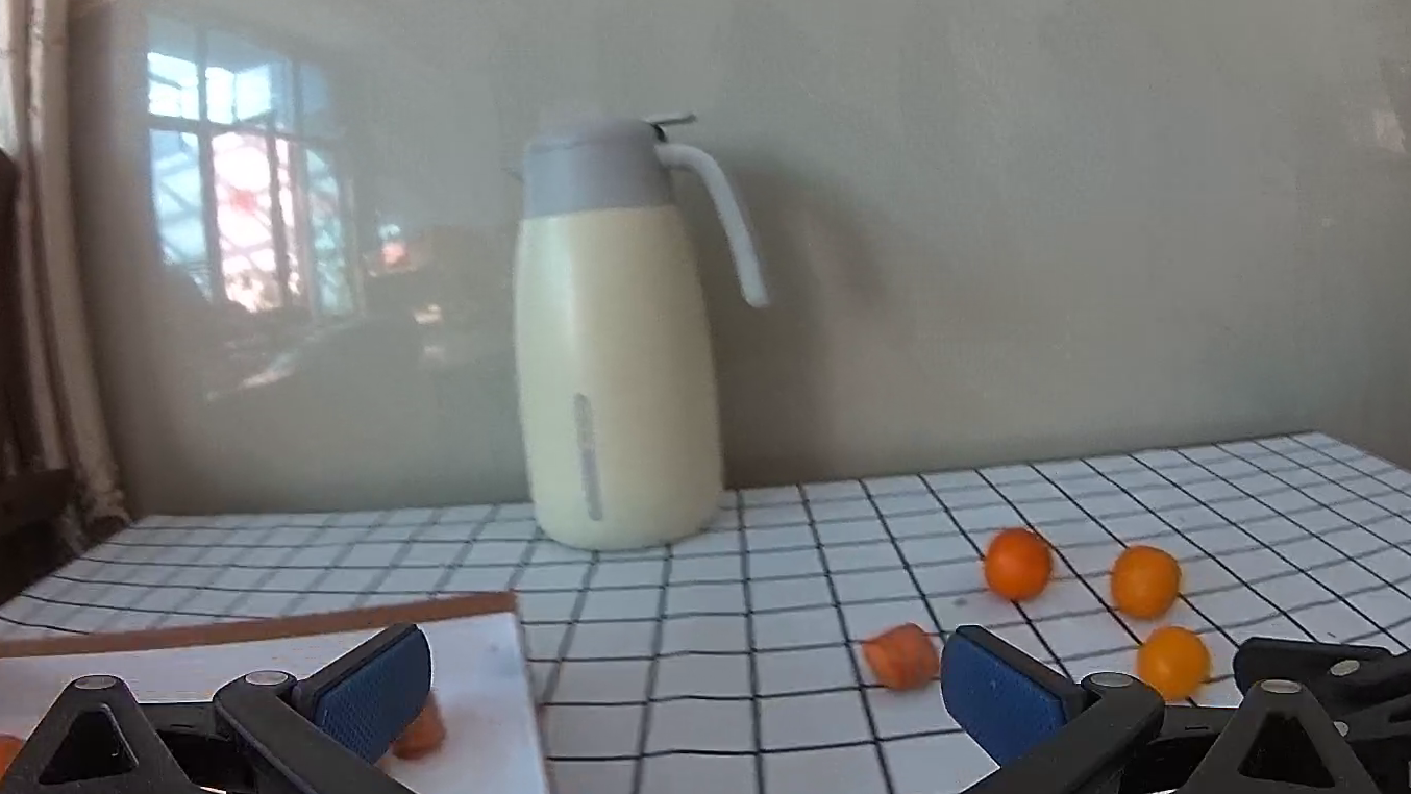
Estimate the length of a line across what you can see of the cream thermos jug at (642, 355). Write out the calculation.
Physical span ≈ 27.3 cm
Edges: (629, 120), (654, 544)
Span in pixels = √((654 - 629)² + (544 - 120)²) = 425 px
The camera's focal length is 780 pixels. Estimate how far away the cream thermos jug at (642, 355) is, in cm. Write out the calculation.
Distance from the camera = focal length · physical span / span in pixels = 780 · 27.3 / 425 = 50.1 cm
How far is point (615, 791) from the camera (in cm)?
27.9
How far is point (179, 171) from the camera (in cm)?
59.8
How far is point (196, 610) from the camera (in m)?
0.44
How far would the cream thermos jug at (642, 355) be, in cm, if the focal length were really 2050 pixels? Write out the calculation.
Distance from the camera = focal length · physical span / span in pixels = 2050 · 27.3 / 425 = 131.7 cm
